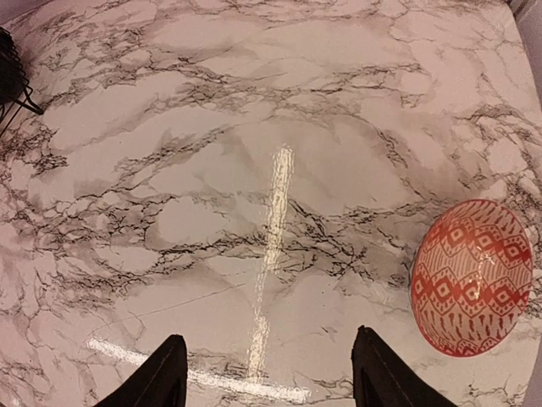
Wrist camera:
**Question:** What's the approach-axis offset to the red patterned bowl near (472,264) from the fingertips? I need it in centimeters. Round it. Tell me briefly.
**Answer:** The red patterned bowl near (472,264): 10 cm.

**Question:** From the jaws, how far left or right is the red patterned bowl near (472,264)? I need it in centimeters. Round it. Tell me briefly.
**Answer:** I'd say 18 cm right.

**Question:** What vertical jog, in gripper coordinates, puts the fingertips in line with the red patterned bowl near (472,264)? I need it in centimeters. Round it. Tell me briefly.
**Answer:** Move the gripper 5 cm down.

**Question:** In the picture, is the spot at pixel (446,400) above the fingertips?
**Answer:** No.

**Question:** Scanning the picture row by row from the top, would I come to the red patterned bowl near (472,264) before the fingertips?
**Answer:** Yes.

